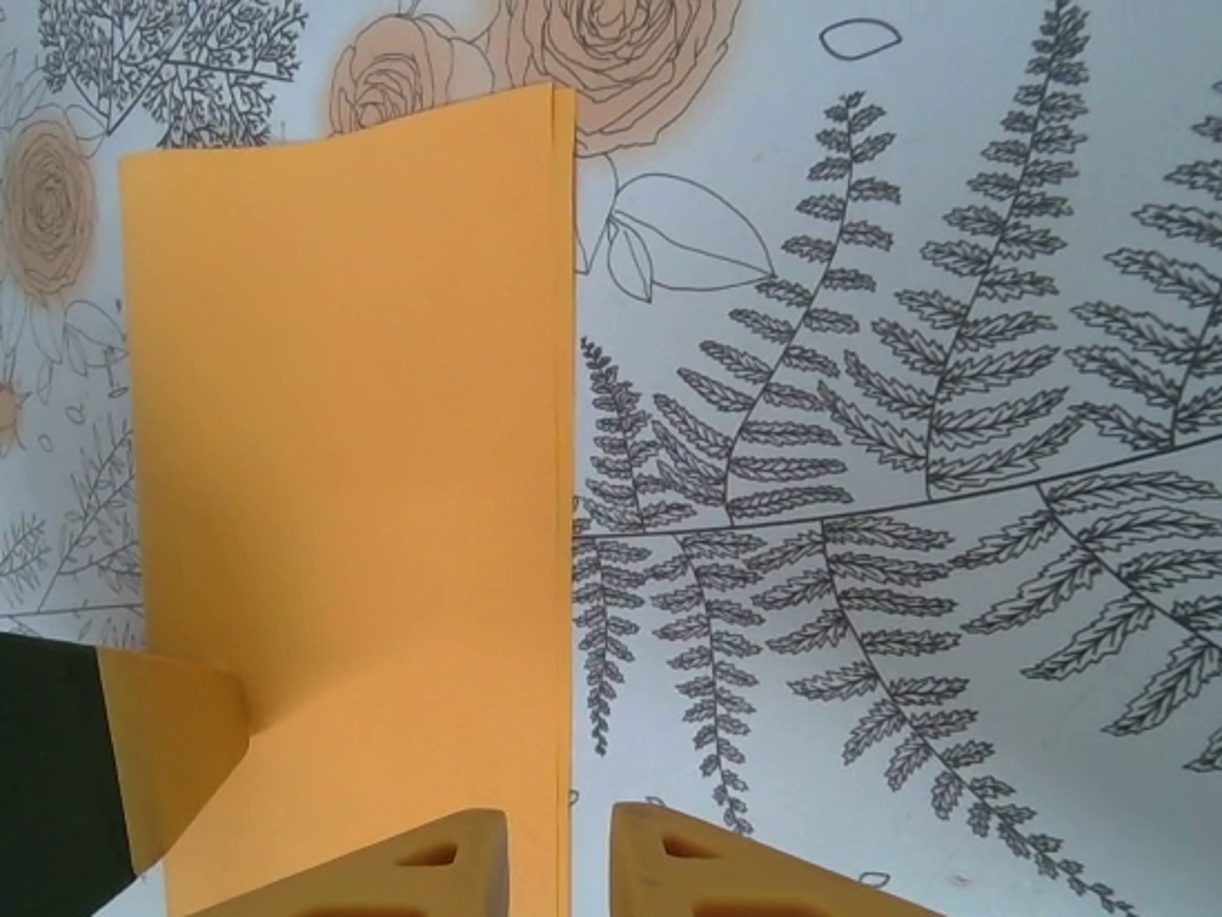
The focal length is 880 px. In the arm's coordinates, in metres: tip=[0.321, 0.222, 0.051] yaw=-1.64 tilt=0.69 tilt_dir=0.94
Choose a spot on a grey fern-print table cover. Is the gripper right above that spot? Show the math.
Grey fern-print table cover: at (920, 557)
Where the gripper would land: (707, 750)
Error right in the picture ≈ 0.027 m
Error up in the picture ≈ 0.030 m
Picture right, in the arm's axes = (cos(yaw), sin(yaw)) = (cos(-1.64), sin(-1.64)) = (-0.069, -0.998)
Picture up, in the arm's axes = (-sin(yaw), cos(yaw)) = (0.998, -0.069)
Move = error right × picture right + error up × picture up = 0.027 × (-0.069, -0.998) + 0.030 × (0.998, -0.069) = (0.028, -0.029) m
Goal = tip + move = (0.321, 0.222) + (0.028, -0.029) = (0.349, 0.193) m
Distance to move = √(0.028² + (-0.029)²) = 0.040 m
Lined up (within 0.02 m)? 0.040 ≥ 0.02, so no
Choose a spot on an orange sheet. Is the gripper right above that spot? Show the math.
Orange sheet: at (352, 301)
Where the gripper would land: (707, 750)
Error right in the picture ≈ -0.066 m
Error up in the picture ≈ 0.067 m
Picture right, in the arm's axes = (cos(yaw), sin(yaw)) = (cos(-1.64), sin(-1.64)) = (-0.069, -0.998)
Picture up, in the arm's axes = (-sin(yaw), cos(yaw)) = (0.998, -0.069)
Move = error right × picture right + error up × picture up = -0.066 × (-0.069, -0.998) + 0.067 × (0.998, -0.069) = (0.071, 0.061) m
Goal = tip + move = (0.321, 0.222) + (0.071, 0.061) = (0.392, 0.283) m
Distance to move = √(0.071² + 0.061²) = 0.094 m
Lined up (within 0.02 m)? 0.094 ≥ 0.02, so no
